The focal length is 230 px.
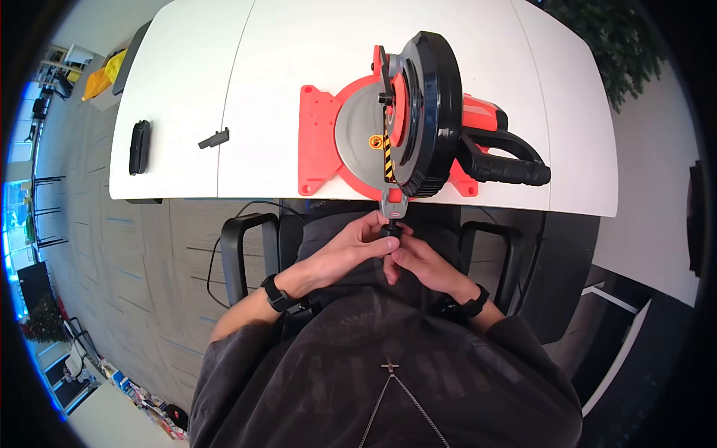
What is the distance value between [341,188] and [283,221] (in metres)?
0.290

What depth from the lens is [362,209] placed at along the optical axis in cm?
44.9

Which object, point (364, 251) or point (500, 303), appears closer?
point (364, 251)

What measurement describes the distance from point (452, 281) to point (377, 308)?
125 mm

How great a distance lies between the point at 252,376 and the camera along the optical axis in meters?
0.214

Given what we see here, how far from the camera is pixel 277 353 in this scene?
0.267 metres

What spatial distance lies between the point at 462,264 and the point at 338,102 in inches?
20.14

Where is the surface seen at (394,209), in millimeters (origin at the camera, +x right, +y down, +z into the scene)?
(52, -12, 297)

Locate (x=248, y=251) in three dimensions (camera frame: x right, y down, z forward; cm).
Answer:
(-59.3, 18.0, 117.0)

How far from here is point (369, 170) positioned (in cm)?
28.3

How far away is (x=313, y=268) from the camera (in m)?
0.306

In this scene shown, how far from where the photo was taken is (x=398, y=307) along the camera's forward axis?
0.359 metres

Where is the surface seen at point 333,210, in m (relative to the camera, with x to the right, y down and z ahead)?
(-0.042, -0.017, 0.451)

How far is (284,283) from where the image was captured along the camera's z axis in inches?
12.47

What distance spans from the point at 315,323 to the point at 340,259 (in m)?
0.099

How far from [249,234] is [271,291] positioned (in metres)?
0.952

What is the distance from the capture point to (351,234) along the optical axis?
1.041ft

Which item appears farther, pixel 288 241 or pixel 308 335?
pixel 288 241

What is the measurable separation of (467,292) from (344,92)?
13.80 inches

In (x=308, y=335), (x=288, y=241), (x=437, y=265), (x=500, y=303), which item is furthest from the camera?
(x=288, y=241)

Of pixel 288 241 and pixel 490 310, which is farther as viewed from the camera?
pixel 288 241

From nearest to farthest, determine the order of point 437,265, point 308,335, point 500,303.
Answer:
point 308,335, point 437,265, point 500,303

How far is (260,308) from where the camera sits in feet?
1.036
